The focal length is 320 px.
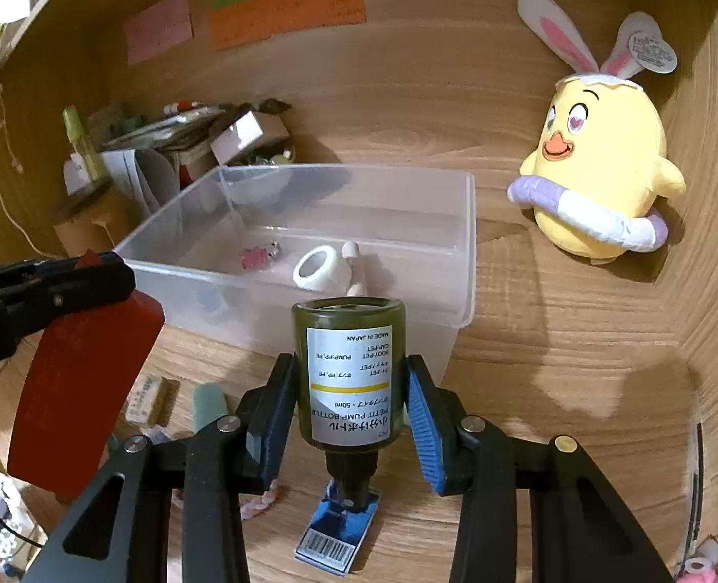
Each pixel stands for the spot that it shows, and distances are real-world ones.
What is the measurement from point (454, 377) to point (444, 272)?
102 millimetres

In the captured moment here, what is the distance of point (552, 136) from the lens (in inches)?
8.78

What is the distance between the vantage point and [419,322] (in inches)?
5.37

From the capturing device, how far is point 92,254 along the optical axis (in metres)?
0.12

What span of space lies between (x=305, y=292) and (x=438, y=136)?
0.964 feet

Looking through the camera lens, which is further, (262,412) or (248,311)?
(248,311)

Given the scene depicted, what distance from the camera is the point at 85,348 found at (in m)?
0.11

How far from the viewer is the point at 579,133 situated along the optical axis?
0.619 ft

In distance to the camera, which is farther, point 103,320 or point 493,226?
point 493,226

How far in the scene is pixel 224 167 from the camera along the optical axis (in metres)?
0.30

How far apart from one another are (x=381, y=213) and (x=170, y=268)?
0.616ft

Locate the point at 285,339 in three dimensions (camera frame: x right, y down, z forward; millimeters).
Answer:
(-44, 29, 189)

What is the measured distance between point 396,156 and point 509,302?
238 mm

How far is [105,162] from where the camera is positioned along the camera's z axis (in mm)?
277

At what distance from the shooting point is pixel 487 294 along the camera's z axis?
241 mm

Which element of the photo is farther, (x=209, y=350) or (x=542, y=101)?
(x=542, y=101)

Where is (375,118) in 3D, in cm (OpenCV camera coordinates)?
(2.2, -20.9, 34.5)

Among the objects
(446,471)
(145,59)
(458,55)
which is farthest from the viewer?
(145,59)

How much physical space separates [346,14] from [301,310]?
1.161ft

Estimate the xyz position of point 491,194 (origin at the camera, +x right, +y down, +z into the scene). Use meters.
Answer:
(0.167, -0.120, 0.362)

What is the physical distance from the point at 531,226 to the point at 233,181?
324mm

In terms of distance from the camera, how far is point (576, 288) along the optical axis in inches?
9.20

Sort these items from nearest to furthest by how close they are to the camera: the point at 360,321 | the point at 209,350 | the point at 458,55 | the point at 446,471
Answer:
1. the point at 446,471
2. the point at 360,321
3. the point at 209,350
4. the point at 458,55
